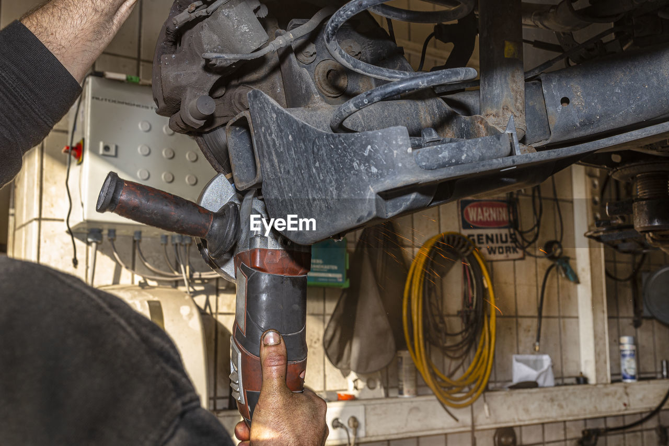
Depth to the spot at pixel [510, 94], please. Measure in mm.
923 mm
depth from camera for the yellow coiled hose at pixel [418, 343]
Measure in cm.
178.2 cm
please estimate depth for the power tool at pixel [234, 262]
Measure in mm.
1004 mm
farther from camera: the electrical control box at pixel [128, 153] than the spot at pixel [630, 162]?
yes
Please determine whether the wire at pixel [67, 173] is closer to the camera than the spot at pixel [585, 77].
no
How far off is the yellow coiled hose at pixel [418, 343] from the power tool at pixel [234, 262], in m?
0.882 m
